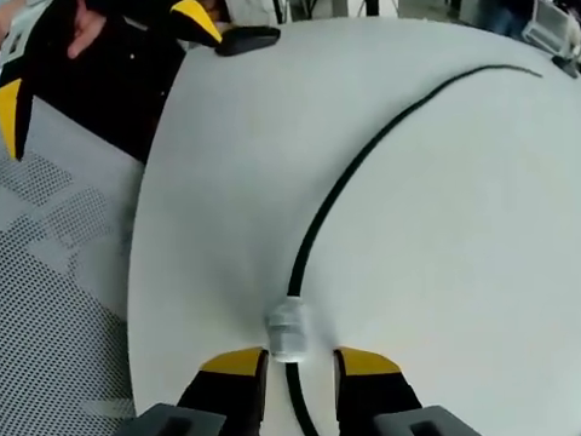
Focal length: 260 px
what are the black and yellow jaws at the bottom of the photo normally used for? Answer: they're used for gripping and holding things.
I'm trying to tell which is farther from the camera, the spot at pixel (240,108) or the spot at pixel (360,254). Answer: the spot at pixel (240,108)
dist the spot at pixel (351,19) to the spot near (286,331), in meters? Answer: 0.497 m
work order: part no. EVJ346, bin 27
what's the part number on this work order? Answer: the part number is EVJ346.
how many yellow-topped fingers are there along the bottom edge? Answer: there are two of them.
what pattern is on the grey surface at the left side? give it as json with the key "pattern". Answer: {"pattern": "small dark dots"}
